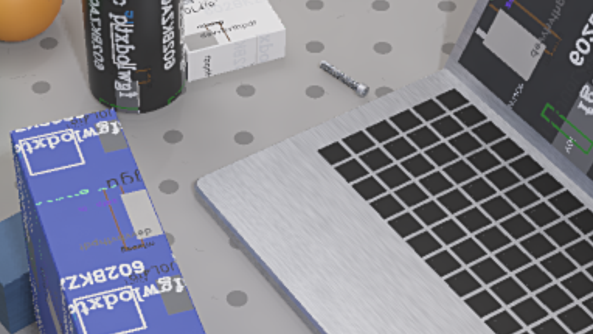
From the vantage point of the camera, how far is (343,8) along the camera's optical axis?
1.169 metres

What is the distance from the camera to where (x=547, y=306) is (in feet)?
3.129

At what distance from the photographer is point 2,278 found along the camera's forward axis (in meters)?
0.913

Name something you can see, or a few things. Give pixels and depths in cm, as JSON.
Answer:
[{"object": "laptop", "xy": [572, 194], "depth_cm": 102.0}]

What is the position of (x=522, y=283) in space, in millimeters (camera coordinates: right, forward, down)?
(134, 967, 70)

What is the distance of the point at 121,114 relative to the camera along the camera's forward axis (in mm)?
1083

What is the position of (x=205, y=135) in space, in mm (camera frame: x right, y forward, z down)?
(-61, 1069, -21)

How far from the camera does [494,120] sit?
3.508 ft

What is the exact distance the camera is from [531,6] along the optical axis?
1.049 meters

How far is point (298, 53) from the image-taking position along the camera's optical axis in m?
1.132

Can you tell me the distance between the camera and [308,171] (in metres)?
1.030
